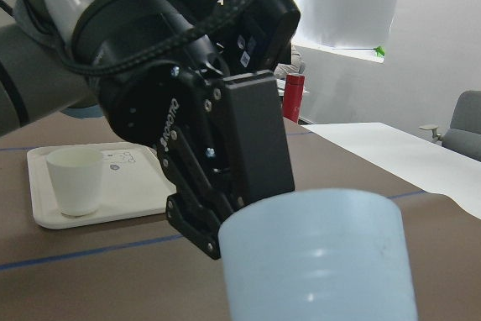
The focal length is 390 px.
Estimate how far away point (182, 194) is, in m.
0.251
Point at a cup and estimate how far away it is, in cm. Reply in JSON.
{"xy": [322, 283], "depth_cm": 13.9}
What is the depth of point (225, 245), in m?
0.164
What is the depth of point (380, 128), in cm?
170.0
